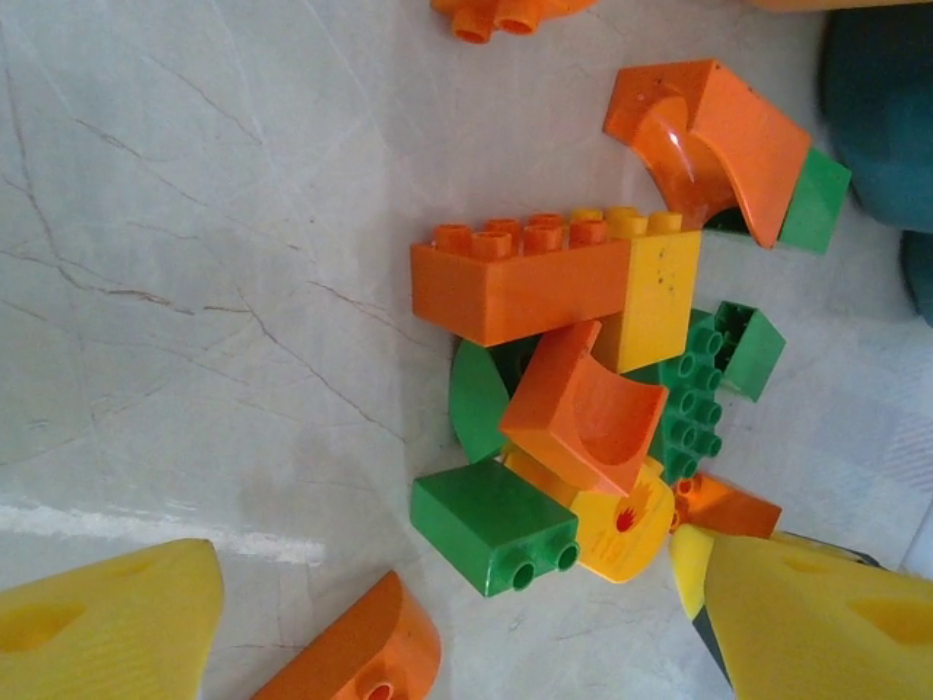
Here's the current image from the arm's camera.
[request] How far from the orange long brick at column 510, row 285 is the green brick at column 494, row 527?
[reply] Roughly 7 cm
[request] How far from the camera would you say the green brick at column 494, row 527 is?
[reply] Roughly 15 cm
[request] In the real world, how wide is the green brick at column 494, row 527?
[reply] Roughly 4 cm
